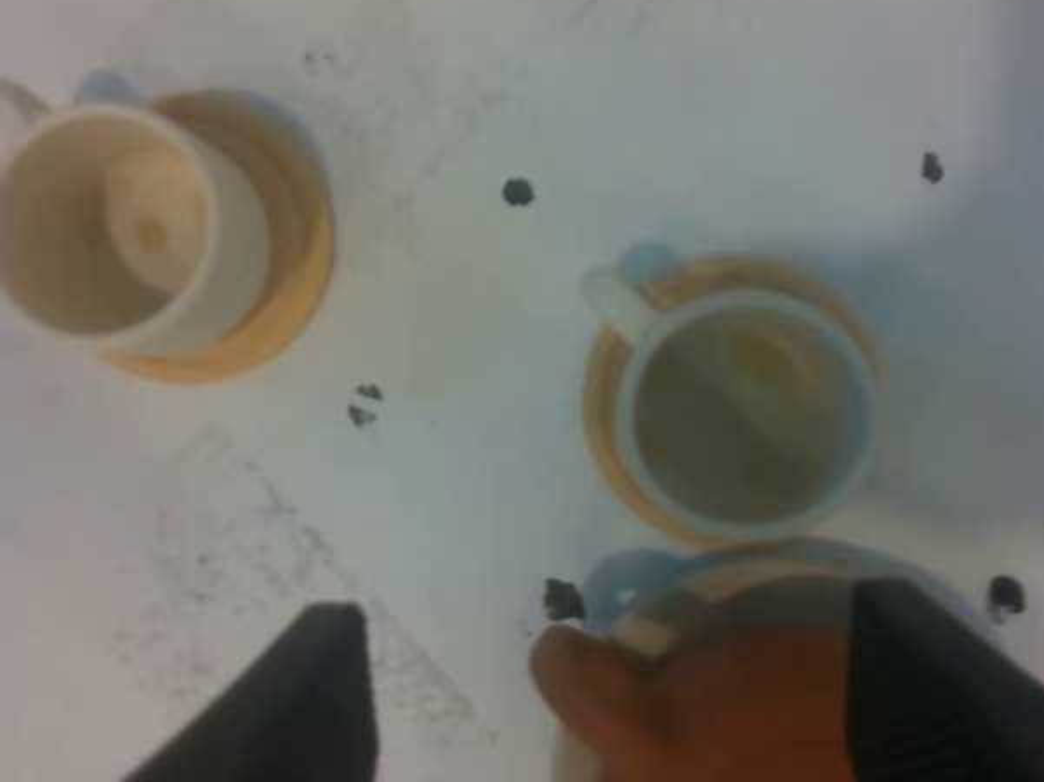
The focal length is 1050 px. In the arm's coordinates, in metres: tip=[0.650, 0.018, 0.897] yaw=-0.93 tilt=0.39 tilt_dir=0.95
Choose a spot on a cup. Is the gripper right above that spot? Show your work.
Cup: pixel (136, 233)
Where the gripper would land: (621, 475)
Offset right in the image ≈ -0.122 m
Offset up in the image ≈ 0.059 m
Image right, in the arm's axes = (cos(yaw), sin(yaw)) = (cos(-0.93), sin(-0.93)) = (0.598, -0.802)
Image up, in the arm's axes = (-sin(yaw), cos(yaw)) = (0.802, 0.598)
Move = offset right × image right + offset up × image up = -0.122 × (0.598, -0.802) + 0.059 × (0.802, 0.598) = (-0.026, 0.133) m
Target = tip + move = (0.650, 0.018) + (-0.026, 0.133) = (0.624, 0.151) m
Length of the move = √((-0.026)² + 0.133²) = 0.136 m
Lined up (within 0.02 m)? 0.136 ≥ 0.02, so no
